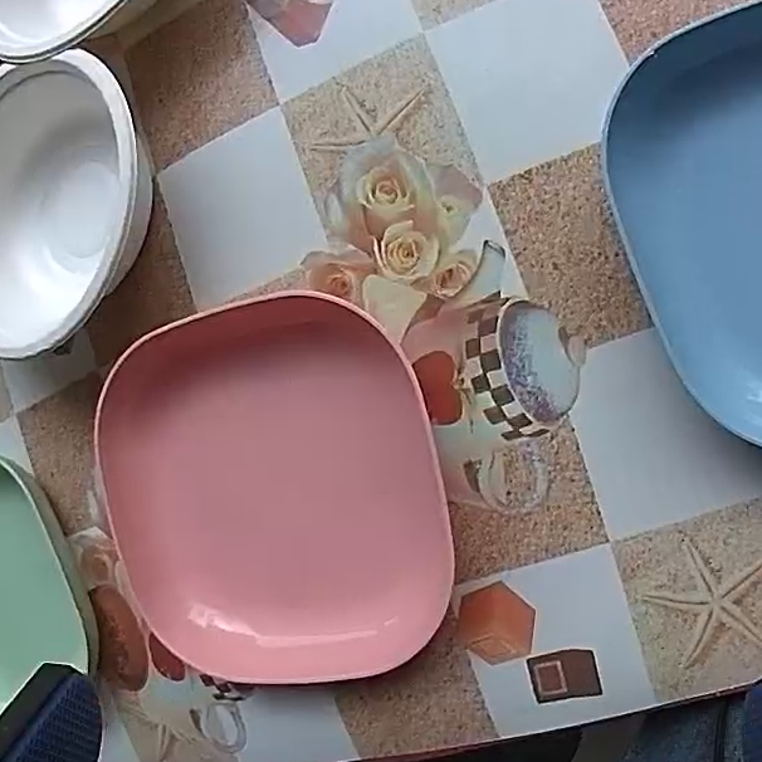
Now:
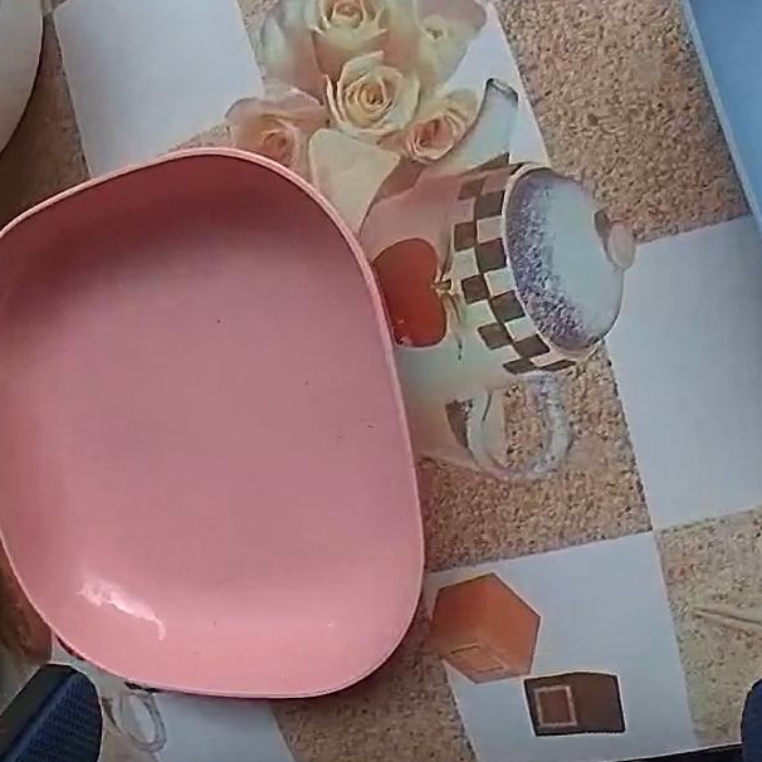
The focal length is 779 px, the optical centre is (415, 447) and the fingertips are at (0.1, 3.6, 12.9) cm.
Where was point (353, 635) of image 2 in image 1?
[401, 629]
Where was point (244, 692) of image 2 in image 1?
[318, 678]
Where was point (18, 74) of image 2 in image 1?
[140, 226]
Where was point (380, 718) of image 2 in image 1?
[421, 700]
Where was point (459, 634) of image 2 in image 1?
[478, 628]
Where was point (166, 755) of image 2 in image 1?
[246, 754]
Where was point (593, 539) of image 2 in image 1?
[568, 551]
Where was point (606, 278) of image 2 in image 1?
[568, 372]
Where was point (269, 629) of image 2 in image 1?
[337, 632]
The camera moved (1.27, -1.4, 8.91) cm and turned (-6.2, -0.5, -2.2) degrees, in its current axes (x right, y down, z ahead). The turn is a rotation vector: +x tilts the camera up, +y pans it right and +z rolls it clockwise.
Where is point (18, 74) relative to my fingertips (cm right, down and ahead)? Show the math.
Match in image 1: (140, 226)
Lens distortion: too large to triangulate
Estimated depth ≈ 19.2 cm
Right of the camera ≈ -11.9 cm
Down from the camera ≈ -11.2 cm
From the fingertips = (right, down, depth) - fingertips = (-11.9, -11.2, 19.2) - (0.1, 3.6, 12.9) = (-12.0, -14.8, 6.3) cm
Would closing now pinch that exact spot? no
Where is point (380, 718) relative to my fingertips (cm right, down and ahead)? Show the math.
Match in image 1: (421, 700)
Lens distortion: small
Corrected for the turn = (421, 700) rotated by (6.2, 0.5, 2.2) degrees = (420, 610)
Disparity in y = 610 - 718 = -108 px
Pixels from centre = 610 - 447 = 163 px
Depth = (focal length × move down - pixels from centre × move ahead) / disparity = (779 × (-1.4) - 163 × 8.91) / (-108) = (-1090.6 - 1452.33) / (-108) = -2542.93 / (-108) = 23.5 cm
Right of the camera ≈ -1.1 cm
Down from the camera ≈ 8.6 cm
From the fingertips = (right, down, depth) - fingertips = (-1.1, 8.6, 23.5) - (0.1, 3.6, 12.9) = (-1.2, 5.0, 10.6) cm
Would closing now pinch that exact spot? no
